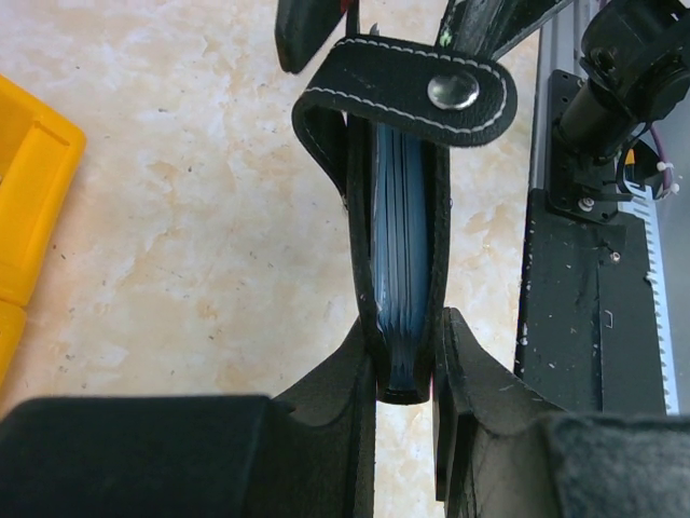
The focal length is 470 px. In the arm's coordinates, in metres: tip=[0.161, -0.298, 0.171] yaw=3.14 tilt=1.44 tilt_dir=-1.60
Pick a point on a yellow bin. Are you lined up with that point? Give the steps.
Yellow bin: pixel (13, 139)
Where the gripper would land if lowered straight down: (413, 319)
Gap right in the image ≈ -0.218 m
Gap up in the image ≈ 0.144 m
Image right, in the arm's axes = (cos(yaw), sin(yaw)) = (cos(3.14), sin(3.14)) = (-1.000, 0.002)
Image up, in the arm's axes = (-sin(yaw), cos(yaw)) = (-0.002, -1.000)
Move = gap right × image right + gap up × image up = -0.218 × (-1.000, 0.002) + 0.144 × (-0.002, -1.000) = (0.218, -0.144) m
Goal = tip + move = (0.161, -0.298) + (0.218, -0.144) = (0.379, -0.442) m
Distance to move = √(0.218² + (-0.144)²) = 0.261 m
Lined up (within 0.02 m)? 0.261 ≥ 0.02, so no
